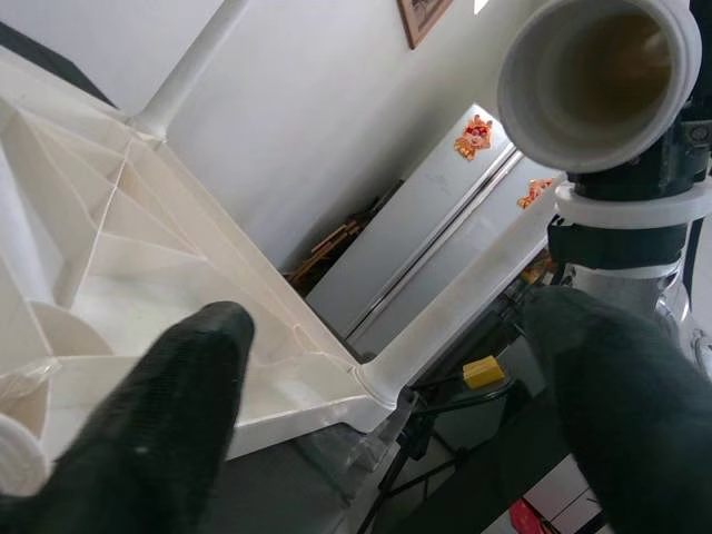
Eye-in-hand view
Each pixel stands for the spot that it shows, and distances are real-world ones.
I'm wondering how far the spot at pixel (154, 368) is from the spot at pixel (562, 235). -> 20.6 cm
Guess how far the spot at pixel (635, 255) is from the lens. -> 20.3 cm
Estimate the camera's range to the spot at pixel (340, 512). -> 30.6 cm
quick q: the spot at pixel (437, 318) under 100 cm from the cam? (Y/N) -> Y
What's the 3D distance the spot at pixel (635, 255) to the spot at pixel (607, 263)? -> 1.2 cm
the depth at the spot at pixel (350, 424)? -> 41.5 cm
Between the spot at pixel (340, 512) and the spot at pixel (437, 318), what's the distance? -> 20.4 cm
